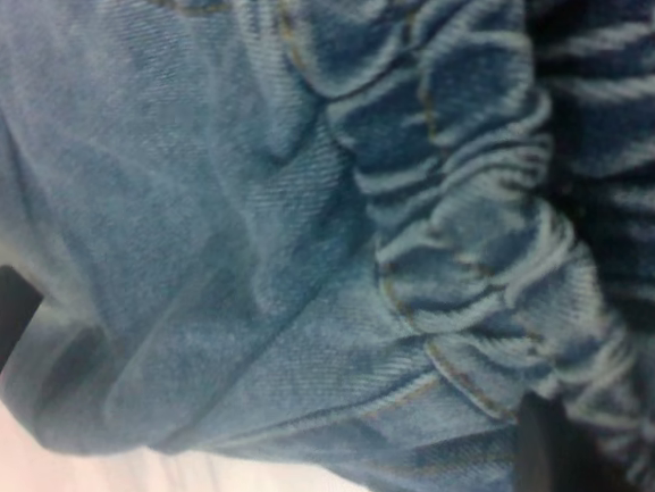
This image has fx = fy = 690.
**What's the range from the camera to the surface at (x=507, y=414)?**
11.8 centimetres

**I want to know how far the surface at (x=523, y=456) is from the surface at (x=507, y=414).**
1.6 centimetres

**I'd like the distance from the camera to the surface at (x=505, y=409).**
11.9 centimetres

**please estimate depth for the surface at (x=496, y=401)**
12.0 centimetres

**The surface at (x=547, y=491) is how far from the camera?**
9.1 centimetres

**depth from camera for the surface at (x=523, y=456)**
10.3 centimetres

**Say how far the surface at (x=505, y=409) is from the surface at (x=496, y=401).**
0.2 centimetres

